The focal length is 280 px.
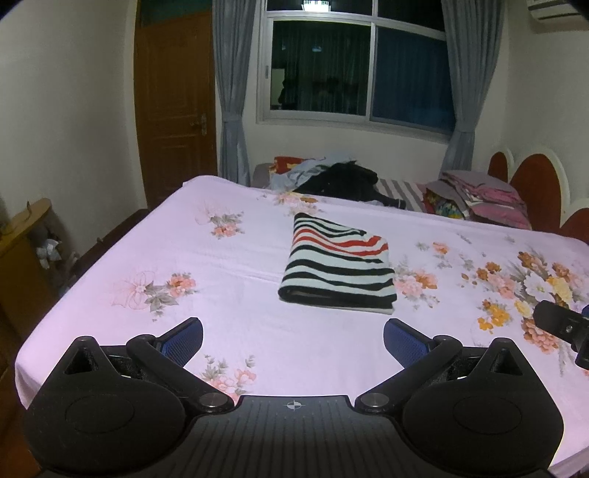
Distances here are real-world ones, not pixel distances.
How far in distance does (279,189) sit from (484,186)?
3.960 feet

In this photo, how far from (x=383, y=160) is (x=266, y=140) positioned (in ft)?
3.158

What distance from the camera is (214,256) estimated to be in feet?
1.984

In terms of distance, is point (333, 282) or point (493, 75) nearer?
point (333, 282)

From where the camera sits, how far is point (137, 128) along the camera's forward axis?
2.049m

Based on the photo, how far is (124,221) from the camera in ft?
7.680

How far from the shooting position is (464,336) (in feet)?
1.428

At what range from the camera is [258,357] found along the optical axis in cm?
39.8

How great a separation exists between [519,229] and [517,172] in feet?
3.523

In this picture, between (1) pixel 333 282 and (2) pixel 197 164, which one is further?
(2) pixel 197 164

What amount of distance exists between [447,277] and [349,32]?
2054 mm

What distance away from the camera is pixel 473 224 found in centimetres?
83.5

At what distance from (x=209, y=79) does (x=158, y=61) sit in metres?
0.556

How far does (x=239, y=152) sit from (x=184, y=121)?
1.930 ft

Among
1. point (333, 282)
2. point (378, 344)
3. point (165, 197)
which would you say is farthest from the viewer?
point (165, 197)

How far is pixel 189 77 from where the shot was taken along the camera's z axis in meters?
1.782

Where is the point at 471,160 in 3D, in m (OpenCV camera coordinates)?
(1.517, -0.804, 1.882)

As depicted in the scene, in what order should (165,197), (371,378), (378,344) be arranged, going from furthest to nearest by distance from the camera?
(165,197) > (378,344) > (371,378)

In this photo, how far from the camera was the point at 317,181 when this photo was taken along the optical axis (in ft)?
5.075

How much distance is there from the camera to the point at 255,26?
157.7 centimetres

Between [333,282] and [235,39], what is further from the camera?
[235,39]

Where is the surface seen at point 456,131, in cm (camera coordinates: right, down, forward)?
(131.7, -99.9, 177.7)

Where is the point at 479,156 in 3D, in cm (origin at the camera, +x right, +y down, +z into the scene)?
(160.2, -84.7, 185.5)
